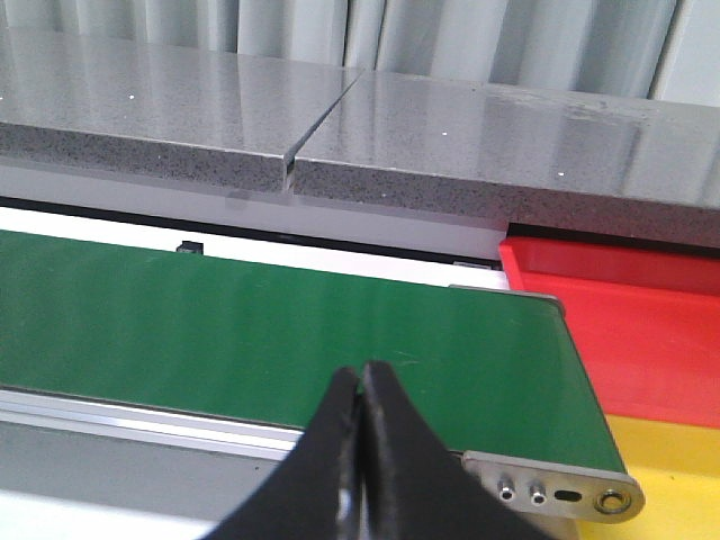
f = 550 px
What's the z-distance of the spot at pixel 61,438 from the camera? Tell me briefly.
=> About 271 millimeters.
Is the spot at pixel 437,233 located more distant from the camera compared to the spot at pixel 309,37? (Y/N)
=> N
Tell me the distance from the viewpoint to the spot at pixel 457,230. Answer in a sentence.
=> It's about 557 millimeters away.
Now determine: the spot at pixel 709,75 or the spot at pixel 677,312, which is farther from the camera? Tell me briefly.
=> the spot at pixel 709,75
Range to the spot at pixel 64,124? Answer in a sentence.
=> The spot at pixel 64,124 sits about 563 millimeters away.
